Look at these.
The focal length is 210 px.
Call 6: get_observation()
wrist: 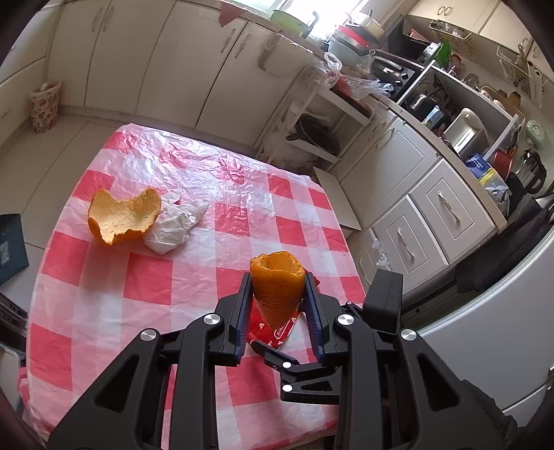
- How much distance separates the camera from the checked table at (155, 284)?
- about 0.199 m
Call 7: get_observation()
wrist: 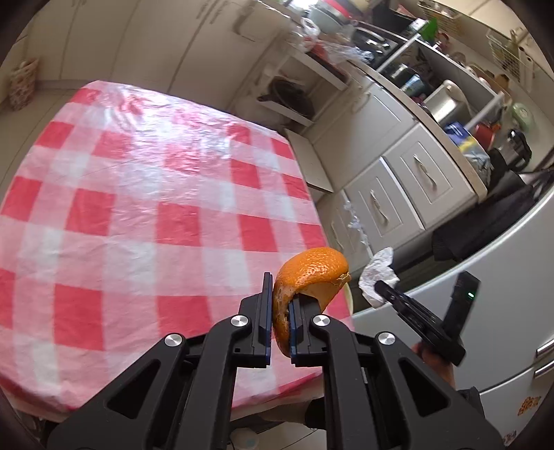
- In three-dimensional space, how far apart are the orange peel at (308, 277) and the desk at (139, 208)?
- about 0.207 m
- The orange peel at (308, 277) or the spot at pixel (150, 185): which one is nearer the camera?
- the orange peel at (308, 277)
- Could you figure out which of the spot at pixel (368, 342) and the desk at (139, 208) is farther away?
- the desk at (139, 208)
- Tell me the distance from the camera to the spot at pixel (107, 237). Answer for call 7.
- about 0.166 m
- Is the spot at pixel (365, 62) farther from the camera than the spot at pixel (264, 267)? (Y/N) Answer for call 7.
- Y
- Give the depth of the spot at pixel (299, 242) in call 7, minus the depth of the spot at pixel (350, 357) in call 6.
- 0.279 m
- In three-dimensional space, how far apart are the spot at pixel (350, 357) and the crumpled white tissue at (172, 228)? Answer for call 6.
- about 0.235 m
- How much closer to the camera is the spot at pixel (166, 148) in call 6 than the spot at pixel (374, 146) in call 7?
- 0.430 m
